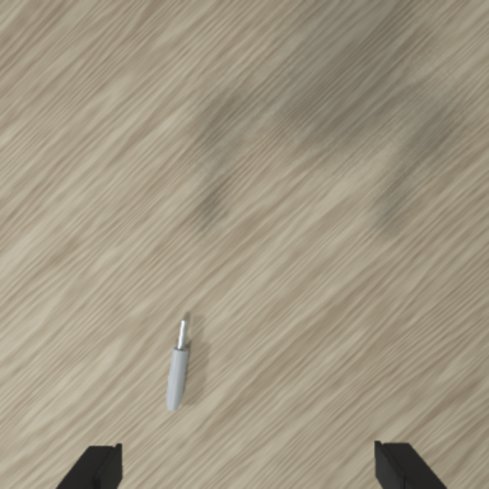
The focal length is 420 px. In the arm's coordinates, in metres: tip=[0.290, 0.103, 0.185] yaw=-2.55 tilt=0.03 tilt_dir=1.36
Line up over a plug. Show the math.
Plug: at (177, 371)
Going straight down, the gripper lands at: (250, 364)
Offset right in the picture ≈ -0.044 m
Offset up in the picture ≈ -0.001 m
Picture right, in the arm's axes = (cos(yaw), sin(yaw)) = (cos(-2.55), sin(-2.55)) = (-0.830, -0.558)
Picture up, in the arm's axes = (-sin(yaw), cos(yaw)) = (0.558, -0.830)
Move = offset right × picture right + offset up × picture up = -0.044 × (-0.830, -0.558) + (-0.001) × (0.558, -0.830) = (0.036, 0.025) m
New position = tip + move = (0.290, 0.103) + (0.036, 0.025) = (0.326, 0.128) m
Distance to move = √(0.036² + 0.025²) = 0.044 m
Already lined up (within 0.02 m)? 0.044 ≥ 0.02, so no
